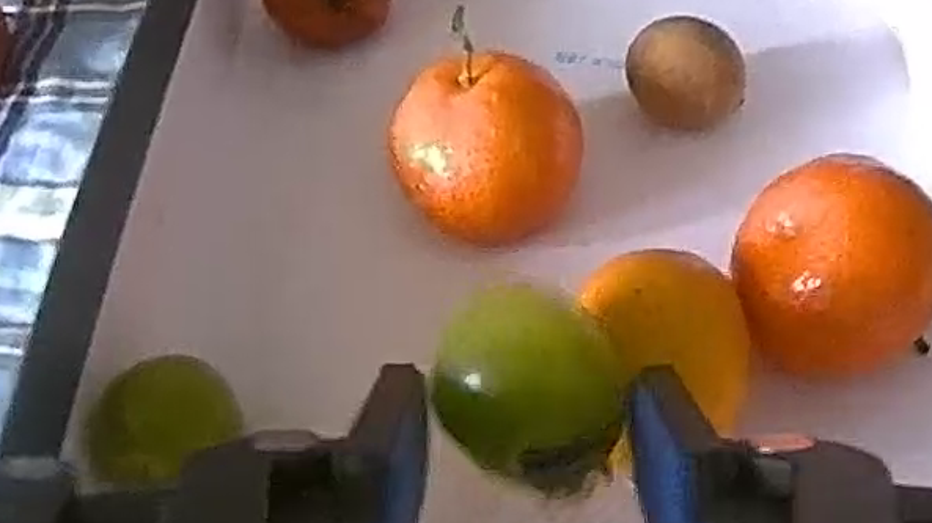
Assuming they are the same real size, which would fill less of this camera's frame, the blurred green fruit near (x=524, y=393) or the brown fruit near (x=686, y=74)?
the brown fruit
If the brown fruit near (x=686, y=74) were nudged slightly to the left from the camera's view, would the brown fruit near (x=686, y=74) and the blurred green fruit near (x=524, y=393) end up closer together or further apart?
closer together
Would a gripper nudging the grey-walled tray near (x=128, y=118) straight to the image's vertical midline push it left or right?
right
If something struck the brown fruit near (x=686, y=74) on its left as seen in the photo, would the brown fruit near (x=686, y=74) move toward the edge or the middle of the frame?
the edge
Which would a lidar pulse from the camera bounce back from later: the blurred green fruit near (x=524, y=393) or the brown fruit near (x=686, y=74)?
the brown fruit
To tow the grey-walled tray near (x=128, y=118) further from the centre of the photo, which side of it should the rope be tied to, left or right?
left
